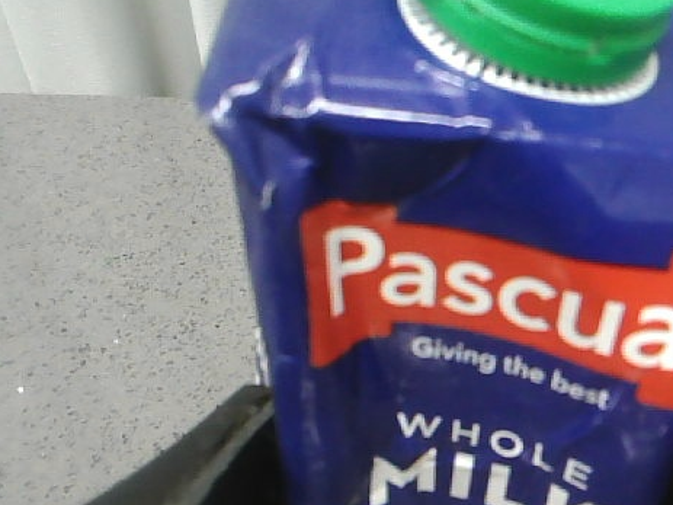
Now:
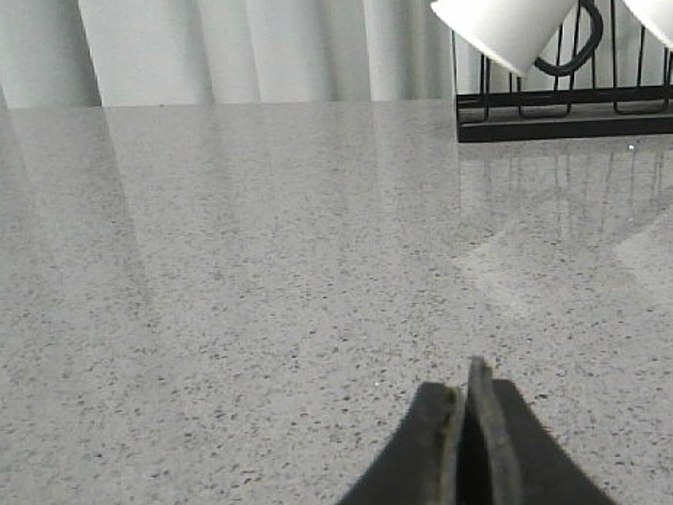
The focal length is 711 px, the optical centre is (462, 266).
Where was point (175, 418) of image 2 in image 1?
out of view
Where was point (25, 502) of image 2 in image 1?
out of view
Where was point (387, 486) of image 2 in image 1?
on the gripper
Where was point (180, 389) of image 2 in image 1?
out of view
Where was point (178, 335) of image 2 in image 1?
out of view
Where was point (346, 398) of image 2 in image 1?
out of view
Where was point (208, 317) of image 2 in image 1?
out of view
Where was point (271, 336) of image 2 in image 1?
out of view
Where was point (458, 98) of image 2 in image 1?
hidden
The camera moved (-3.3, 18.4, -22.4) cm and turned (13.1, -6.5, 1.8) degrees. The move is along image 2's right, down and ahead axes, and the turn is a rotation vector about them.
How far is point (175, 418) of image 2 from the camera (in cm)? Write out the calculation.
In image 1: out of view, so can't triangulate
Depth ≈ 26.1 cm
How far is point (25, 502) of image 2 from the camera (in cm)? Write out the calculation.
In image 1: out of view, so can't triangulate
Depth ≈ 22.4 cm
